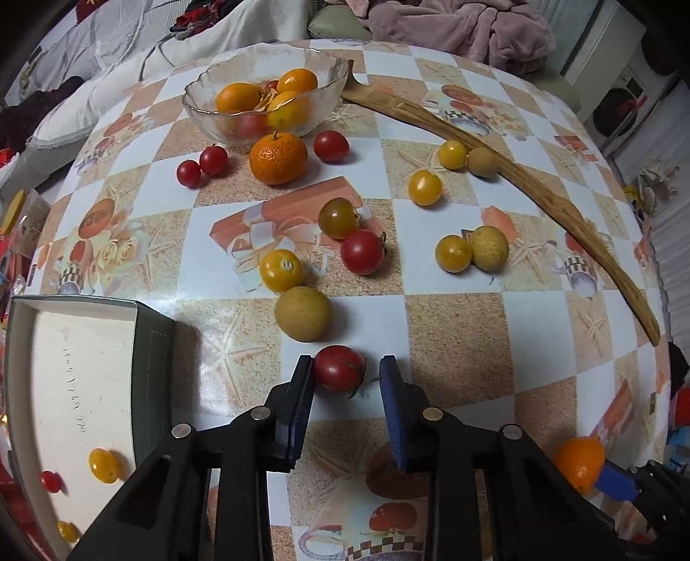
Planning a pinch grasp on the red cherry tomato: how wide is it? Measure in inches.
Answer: 0.9 in.
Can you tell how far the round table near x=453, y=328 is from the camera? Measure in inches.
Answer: 5.5 in.
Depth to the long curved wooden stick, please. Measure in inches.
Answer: 6.8 in.
